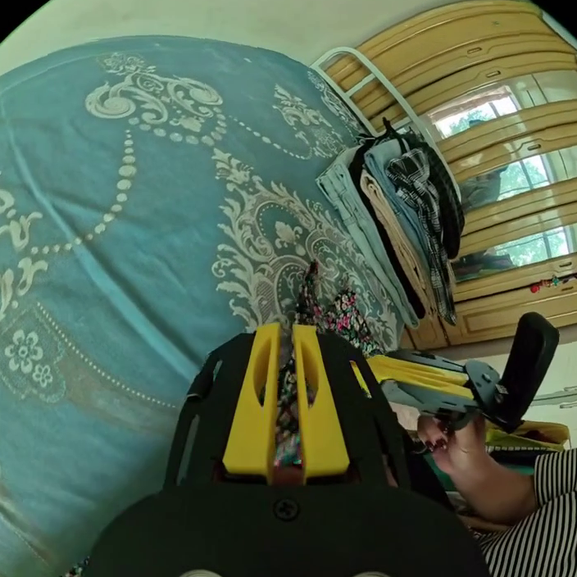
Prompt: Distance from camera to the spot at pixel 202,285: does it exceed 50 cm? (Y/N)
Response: N

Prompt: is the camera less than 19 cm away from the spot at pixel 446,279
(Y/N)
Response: N

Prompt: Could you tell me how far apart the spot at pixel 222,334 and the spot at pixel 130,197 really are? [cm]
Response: 19.6 cm

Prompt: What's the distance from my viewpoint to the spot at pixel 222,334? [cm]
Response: 24.7 cm

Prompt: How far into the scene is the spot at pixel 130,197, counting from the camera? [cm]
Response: 22.4 cm

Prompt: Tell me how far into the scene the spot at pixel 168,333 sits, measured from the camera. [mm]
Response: 210 mm

